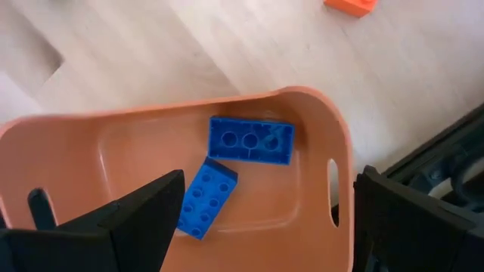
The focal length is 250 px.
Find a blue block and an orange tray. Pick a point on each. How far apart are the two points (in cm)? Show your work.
Blue block: at (244, 140), depth: about 18.5 cm
Orange tray: at (89, 156), depth: about 20.4 cm
Gap in the image plane: about 13.1 cm
Depth gap = 20.4 - 18.5 = 1.9 cm
Distance = sqrt(gap in the image plane^2 + depth gap^2) = sqrt(13.1^2 + 1.9^2) = 13.2 cm
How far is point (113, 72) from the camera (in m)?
0.199
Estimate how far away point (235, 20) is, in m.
0.188
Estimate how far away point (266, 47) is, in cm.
19.1
